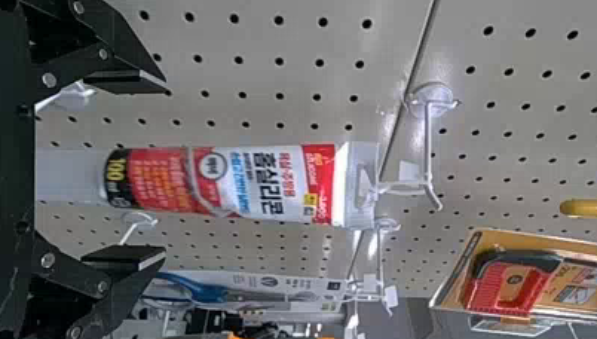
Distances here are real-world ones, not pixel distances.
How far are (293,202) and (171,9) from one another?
0.149 meters

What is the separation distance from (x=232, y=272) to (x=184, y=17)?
0.719 ft

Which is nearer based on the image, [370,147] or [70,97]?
[370,147]

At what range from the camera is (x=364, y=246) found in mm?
416

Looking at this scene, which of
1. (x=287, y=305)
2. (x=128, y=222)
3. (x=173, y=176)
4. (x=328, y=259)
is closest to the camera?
(x=173, y=176)

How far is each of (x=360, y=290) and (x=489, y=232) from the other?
0.140 meters

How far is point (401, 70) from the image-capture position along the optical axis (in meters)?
0.239

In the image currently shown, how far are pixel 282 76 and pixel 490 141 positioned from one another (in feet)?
0.647

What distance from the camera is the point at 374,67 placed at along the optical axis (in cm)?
23.7

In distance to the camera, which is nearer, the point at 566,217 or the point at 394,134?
the point at 394,134

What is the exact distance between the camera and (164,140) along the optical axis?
0.948 ft

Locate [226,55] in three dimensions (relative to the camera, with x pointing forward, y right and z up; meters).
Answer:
(0.232, -0.052, 0.082)

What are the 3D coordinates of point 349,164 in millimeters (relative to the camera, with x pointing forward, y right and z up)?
(196, 31, 3)

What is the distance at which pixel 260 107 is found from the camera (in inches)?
10.37

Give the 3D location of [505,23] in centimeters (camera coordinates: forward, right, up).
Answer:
(21.2, 14.0, 9.9)

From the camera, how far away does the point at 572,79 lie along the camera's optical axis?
241 mm

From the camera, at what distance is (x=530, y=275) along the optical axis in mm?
309

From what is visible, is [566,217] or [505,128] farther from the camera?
[566,217]

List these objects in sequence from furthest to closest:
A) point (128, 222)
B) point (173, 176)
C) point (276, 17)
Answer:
point (128, 222), point (276, 17), point (173, 176)

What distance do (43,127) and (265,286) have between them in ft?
0.800

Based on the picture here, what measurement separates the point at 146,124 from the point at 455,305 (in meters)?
0.363

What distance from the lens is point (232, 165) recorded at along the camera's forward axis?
18.4cm

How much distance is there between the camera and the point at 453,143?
0.949 ft
